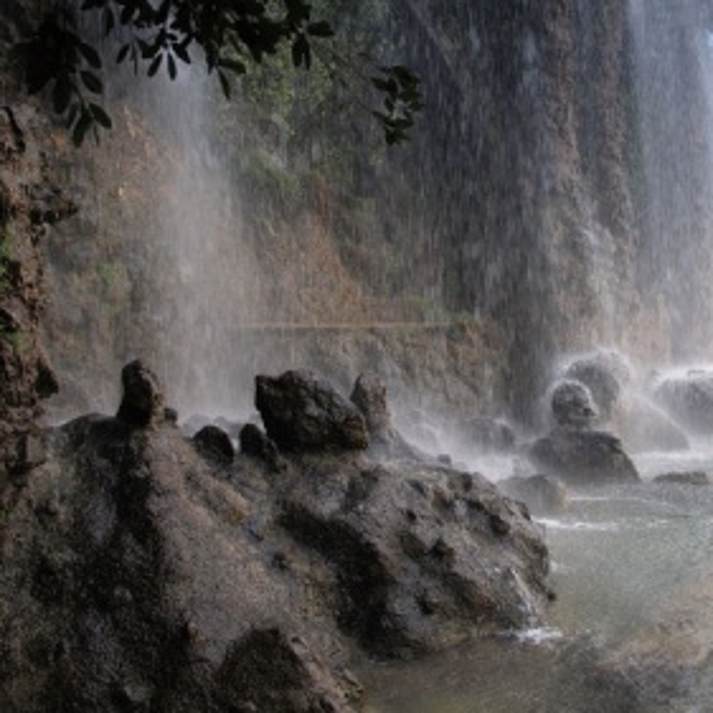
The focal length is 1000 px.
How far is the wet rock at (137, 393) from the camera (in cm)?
427.3
